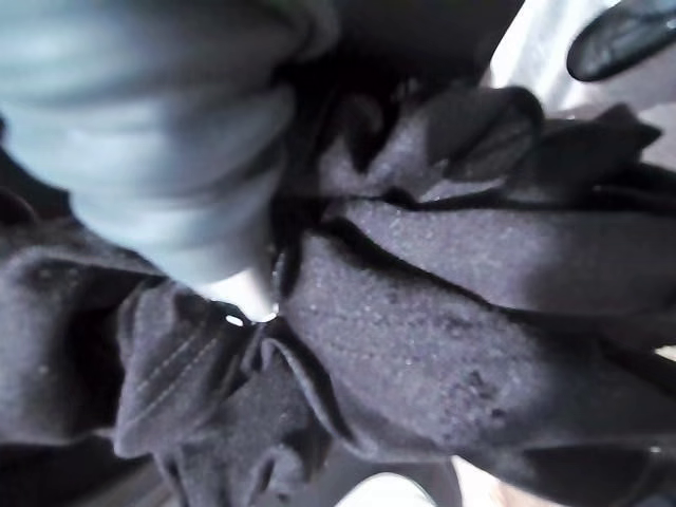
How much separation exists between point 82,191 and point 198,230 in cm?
2.2

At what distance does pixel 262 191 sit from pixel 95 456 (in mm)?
147

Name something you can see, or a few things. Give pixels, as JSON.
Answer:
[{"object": "garment", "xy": [445, 318]}]

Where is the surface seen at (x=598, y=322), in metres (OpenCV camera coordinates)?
(0.063, 0.012, 0.076)

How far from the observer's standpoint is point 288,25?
6.1 cm

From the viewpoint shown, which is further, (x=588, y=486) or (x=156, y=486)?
(x=156, y=486)

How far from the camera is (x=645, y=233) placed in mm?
69

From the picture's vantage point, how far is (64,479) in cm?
14.2

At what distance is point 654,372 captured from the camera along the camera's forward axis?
0.077 m

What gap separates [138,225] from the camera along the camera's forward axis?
0.069 metres

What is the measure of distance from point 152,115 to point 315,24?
43 millimetres

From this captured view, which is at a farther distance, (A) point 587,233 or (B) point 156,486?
(B) point 156,486

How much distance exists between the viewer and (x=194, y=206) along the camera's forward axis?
0.222 ft

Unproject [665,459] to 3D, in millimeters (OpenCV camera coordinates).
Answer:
(78, 43, 74)

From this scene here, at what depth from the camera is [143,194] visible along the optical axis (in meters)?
0.064

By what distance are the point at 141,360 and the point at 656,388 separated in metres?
0.115

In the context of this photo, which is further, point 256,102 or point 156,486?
point 156,486

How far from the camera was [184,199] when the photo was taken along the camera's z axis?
6.6 cm
